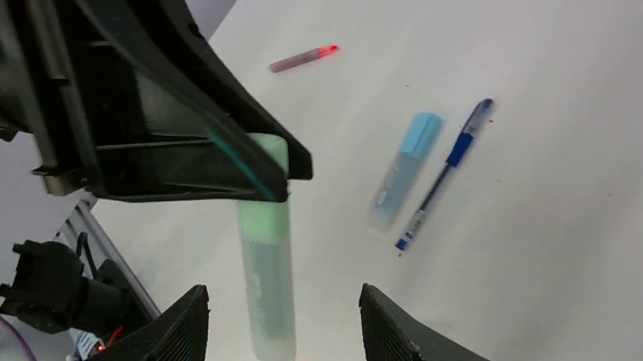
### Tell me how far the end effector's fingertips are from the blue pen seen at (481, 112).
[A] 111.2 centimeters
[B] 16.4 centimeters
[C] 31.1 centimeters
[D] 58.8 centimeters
C

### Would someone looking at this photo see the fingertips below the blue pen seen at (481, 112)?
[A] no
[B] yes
B

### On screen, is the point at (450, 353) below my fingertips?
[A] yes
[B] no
A

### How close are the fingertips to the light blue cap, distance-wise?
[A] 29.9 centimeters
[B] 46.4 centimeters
A

